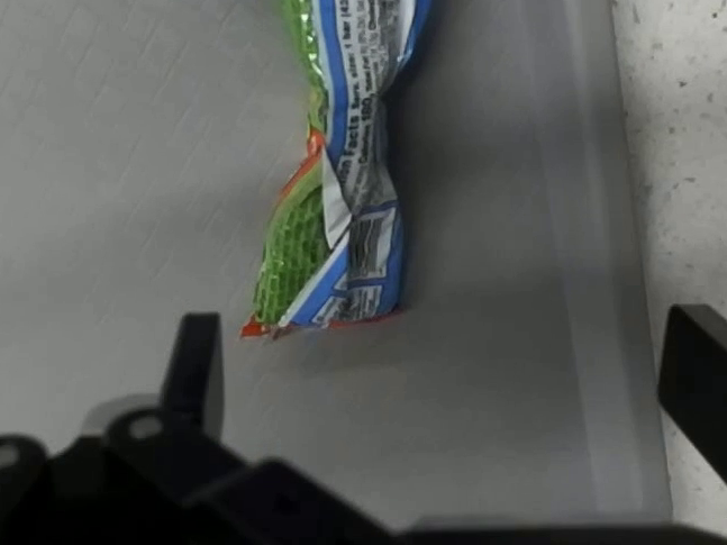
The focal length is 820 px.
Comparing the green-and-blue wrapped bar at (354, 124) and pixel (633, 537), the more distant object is the green-and-blue wrapped bar at (354, 124).
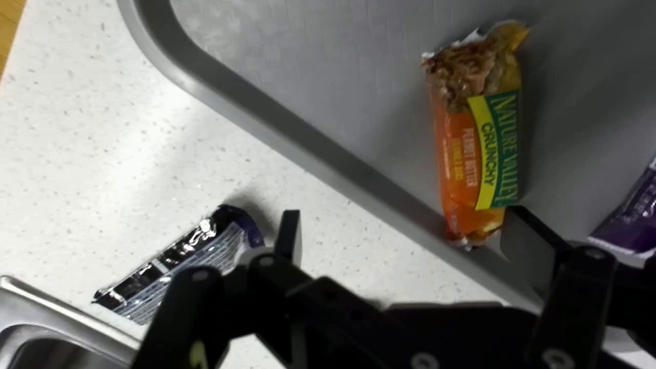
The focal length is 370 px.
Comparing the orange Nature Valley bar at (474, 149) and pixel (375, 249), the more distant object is pixel (375, 249).
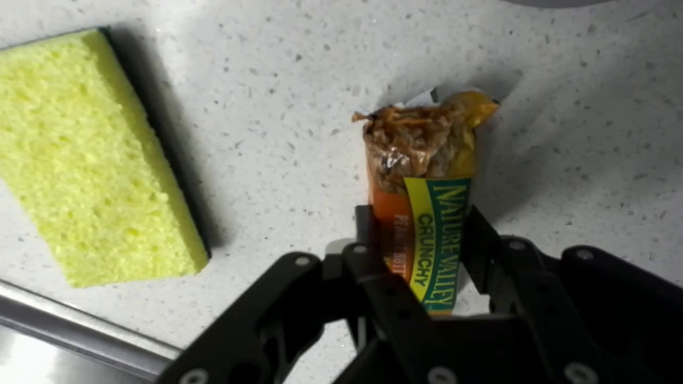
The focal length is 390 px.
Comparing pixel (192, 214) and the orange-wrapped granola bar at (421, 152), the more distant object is pixel (192, 214).
